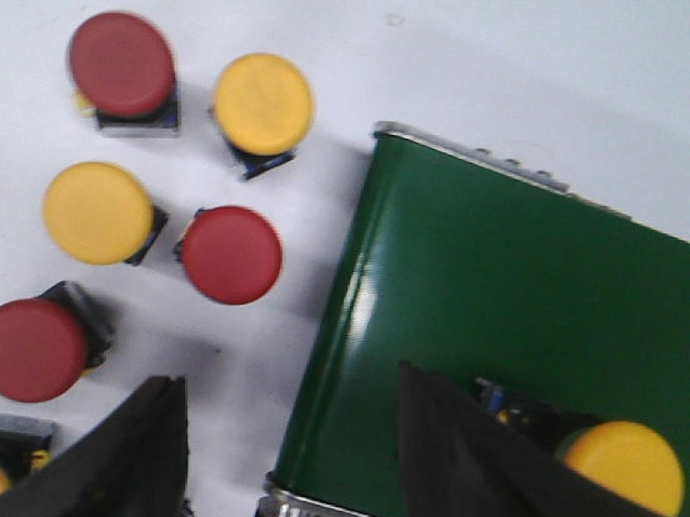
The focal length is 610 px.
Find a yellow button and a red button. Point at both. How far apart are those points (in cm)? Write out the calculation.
Yellow button: pixel (263, 106), depth ≈ 23.2 cm
Red button: pixel (30, 346), depth ≈ 22.3 cm
Difference in the image plane ≈ 12.2 cm
Depth difference = 23.2 - 22.3 = 0.9 cm
Total distance = √(difference in the image plane² + depth difference²) = √(12.2² + 0.9²) = 12.2 cm
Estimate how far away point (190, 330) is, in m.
0.306
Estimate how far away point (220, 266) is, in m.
0.231
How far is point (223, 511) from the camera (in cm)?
31.3
